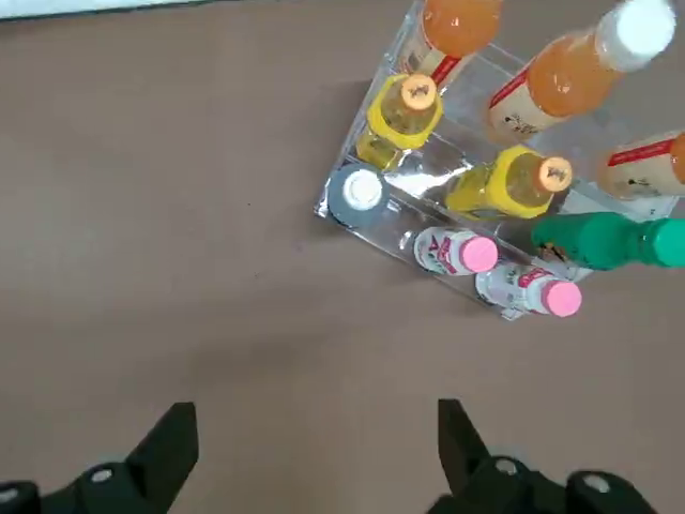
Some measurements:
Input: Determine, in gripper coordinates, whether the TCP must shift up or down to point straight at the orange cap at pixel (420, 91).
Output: Up.
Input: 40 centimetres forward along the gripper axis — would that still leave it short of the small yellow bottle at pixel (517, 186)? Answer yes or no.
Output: No.
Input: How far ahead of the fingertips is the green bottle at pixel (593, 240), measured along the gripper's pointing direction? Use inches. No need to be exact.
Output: 11 inches.
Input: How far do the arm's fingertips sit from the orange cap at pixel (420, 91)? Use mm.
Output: 262 millimetres.
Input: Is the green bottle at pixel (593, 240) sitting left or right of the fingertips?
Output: Right.
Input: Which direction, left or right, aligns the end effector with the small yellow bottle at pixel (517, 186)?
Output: Right.
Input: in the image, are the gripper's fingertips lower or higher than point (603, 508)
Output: Higher.
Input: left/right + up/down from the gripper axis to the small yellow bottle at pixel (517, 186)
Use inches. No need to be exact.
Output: Right: 6 inches, up: 4 inches.
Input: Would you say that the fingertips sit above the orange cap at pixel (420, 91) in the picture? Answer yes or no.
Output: No.
